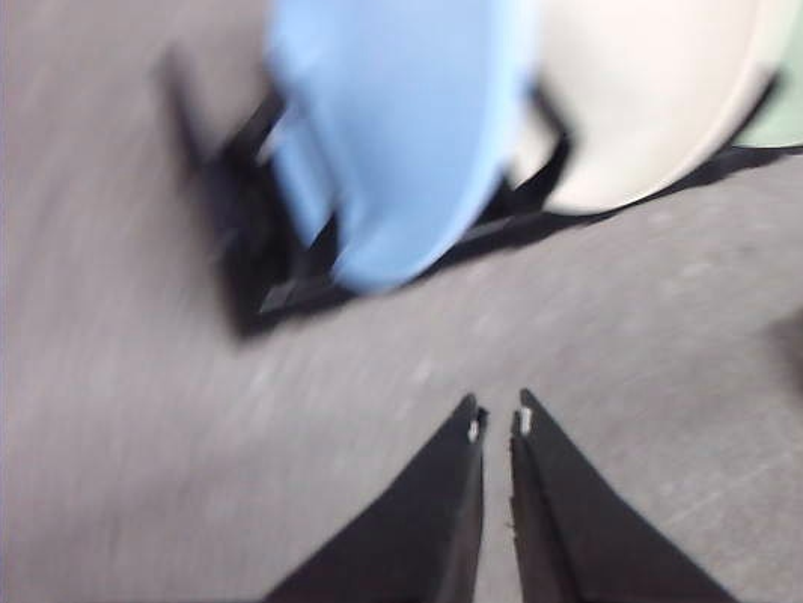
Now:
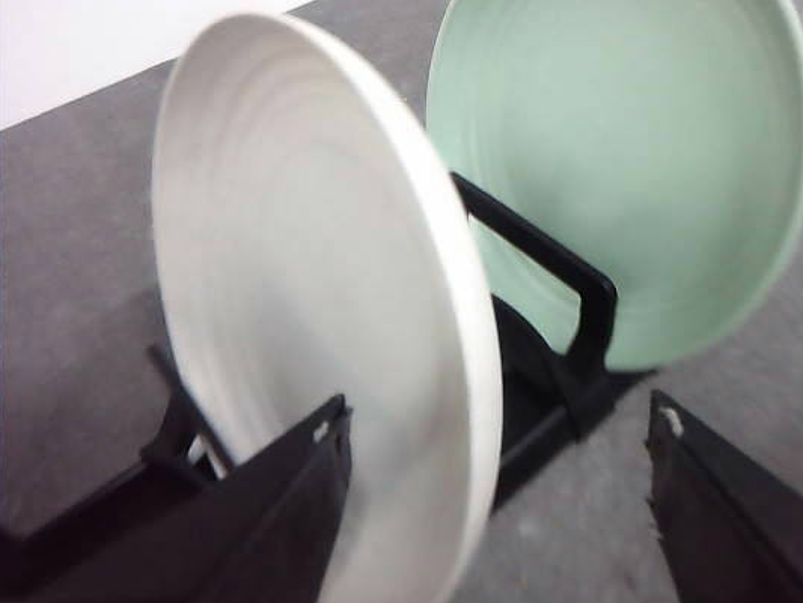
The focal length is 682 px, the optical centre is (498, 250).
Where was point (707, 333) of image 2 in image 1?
out of view
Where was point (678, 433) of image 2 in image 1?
on the gripper
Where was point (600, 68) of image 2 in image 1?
out of view
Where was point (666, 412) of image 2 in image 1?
on the gripper
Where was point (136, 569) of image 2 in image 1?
on the gripper
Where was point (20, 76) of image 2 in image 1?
out of view
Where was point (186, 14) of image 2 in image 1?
out of view
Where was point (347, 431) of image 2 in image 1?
on the gripper
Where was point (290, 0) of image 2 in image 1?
out of view
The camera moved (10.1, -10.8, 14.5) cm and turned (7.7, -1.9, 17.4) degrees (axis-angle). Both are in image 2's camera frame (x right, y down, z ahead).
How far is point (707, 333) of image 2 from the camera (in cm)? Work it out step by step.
In image 1: out of view, so can't triangulate
Estimated depth ≈ 27.2 cm
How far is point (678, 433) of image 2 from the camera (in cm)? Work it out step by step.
In image 1: it moves with the camera, so can't triangulate
Estimated depth ≈ 10.7 cm
